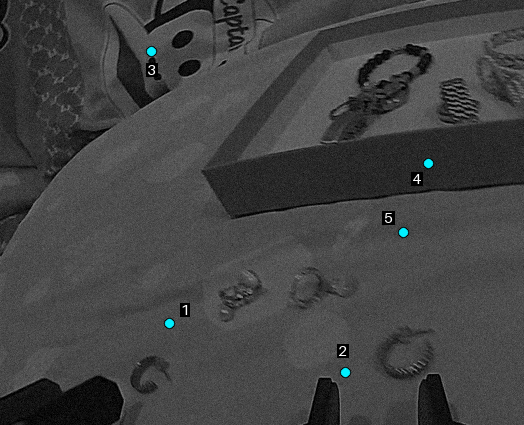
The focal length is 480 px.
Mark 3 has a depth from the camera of 51.5 cm.
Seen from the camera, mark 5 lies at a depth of 18.5 cm.
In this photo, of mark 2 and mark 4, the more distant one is mark 4.
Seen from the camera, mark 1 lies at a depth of 21.3 cm.
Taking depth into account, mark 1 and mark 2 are 9.6 cm apart.
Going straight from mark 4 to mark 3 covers 41.5 cm.
